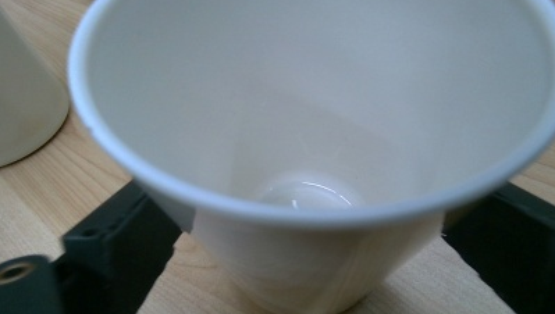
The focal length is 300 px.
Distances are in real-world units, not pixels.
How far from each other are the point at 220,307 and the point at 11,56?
0.151m

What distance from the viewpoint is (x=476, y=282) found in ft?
0.385

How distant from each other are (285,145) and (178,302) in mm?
76

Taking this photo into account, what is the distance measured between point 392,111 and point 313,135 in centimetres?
3.1

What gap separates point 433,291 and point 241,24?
0.391 feet

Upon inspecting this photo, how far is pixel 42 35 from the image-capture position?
9.18 inches

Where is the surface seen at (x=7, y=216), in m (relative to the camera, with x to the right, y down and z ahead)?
(-0.130, 0.028, 0.147)

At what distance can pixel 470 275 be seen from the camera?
0.119 m

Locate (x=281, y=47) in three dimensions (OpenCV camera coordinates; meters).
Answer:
(0.001, -0.033, 0.091)

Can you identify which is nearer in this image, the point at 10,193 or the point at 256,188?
the point at 256,188

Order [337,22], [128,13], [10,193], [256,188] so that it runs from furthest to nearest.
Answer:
1. [10,193]
2. [256,188]
3. [337,22]
4. [128,13]

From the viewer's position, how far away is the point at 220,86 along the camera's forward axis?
0.091 meters

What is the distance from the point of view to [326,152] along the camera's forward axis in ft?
0.386

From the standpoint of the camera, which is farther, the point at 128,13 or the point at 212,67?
the point at 212,67

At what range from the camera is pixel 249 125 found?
10.5 centimetres

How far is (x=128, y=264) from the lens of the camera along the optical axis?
0.064m

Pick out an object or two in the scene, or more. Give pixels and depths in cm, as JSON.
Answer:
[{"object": "cup", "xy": [323, 150], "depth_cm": 11.8}]

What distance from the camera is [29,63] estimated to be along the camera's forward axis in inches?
6.07
